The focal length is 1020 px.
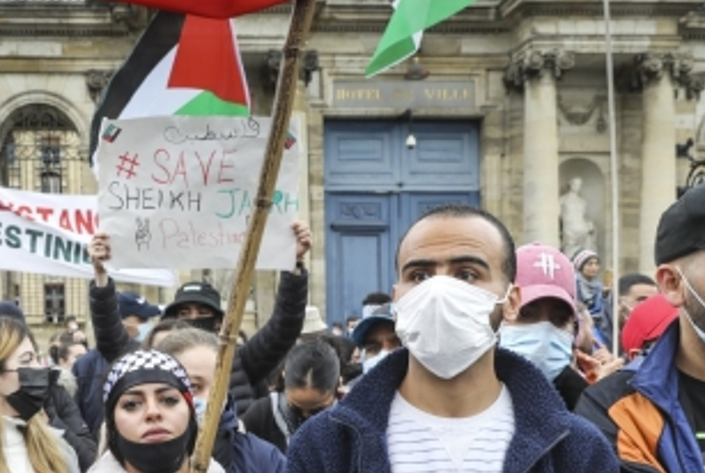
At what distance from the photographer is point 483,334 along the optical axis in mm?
2340

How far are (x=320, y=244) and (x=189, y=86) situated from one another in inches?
621

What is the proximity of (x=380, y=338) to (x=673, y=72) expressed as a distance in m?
18.3

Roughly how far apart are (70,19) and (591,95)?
11.4m

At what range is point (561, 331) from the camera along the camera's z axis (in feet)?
13.3

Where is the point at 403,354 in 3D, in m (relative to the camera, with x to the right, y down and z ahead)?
(0.12, 0.29, 2.50)

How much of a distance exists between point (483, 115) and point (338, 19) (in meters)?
3.76

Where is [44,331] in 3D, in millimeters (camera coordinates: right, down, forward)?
(-6754, 2090, 22090)

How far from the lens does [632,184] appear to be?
22427 millimetres

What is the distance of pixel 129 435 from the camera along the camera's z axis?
9.32ft

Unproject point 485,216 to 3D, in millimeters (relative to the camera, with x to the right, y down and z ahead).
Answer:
(334, -48, 2600)

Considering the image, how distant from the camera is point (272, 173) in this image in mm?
2500

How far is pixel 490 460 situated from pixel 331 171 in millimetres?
19658

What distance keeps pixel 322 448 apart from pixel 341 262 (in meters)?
19.4

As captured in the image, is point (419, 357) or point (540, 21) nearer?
point (419, 357)

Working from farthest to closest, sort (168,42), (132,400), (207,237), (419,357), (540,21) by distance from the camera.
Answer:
1. (540,21)
2. (168,42)
3. (207,237)
4. (132,400)
5. (419,357)

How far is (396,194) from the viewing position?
2198cm

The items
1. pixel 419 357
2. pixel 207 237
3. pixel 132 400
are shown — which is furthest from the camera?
pixel 207 237

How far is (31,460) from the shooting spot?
12.1 feet

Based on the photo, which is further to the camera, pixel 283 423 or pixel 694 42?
pixel 694 42

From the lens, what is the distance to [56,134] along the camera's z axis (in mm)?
27740

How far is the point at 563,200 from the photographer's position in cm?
2210
